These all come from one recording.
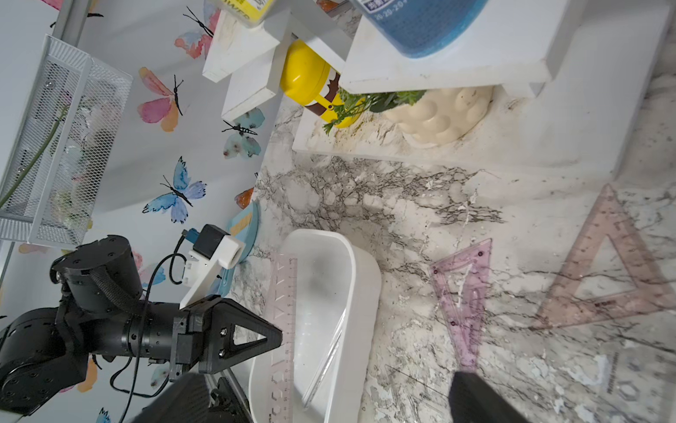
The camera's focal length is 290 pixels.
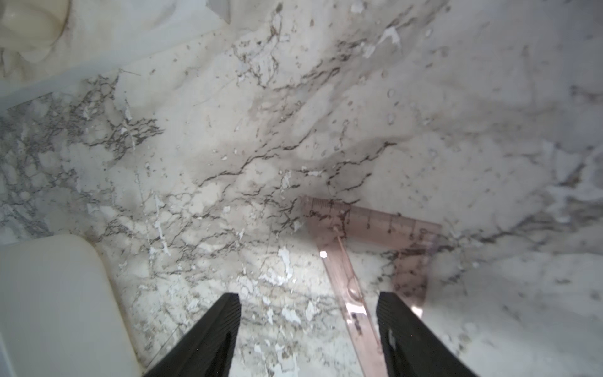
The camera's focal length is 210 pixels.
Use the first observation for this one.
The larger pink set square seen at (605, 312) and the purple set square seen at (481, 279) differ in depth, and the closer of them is the larger pink set square.
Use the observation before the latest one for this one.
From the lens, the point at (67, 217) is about 40.3cm away.
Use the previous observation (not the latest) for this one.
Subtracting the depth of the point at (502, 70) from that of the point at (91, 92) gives 25.1cm.
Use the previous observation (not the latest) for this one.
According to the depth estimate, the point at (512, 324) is 25.4cm from the camera.
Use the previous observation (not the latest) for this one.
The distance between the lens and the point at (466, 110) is 28.8cm.
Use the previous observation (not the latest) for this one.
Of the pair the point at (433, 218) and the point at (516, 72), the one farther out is the point at (433, 218).
